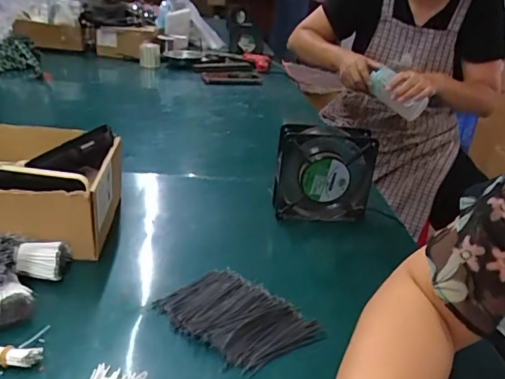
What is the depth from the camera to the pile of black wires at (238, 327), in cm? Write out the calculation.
Edge pixels: (153, 303), (323, 336)
Real size across the view ~ 16.0 cm
Apparent size = sqrt((323 - 153)**2 + (336 - 303)**2) = 173 px
Focal length ~ 480 px
Depth = focal length * real size / apparent size = 480 * 16.0 / 173 = 44.4 cm
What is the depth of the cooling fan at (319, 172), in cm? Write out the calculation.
Edge pixels: (276, 172), (373, 172)
Real size across the view ~ 12.7 cm
Apparent size = 373 - 276 = 97 px
Depth = focal length * real size / apparent size = 480 * 12.7 / 97 = 62.8 cm
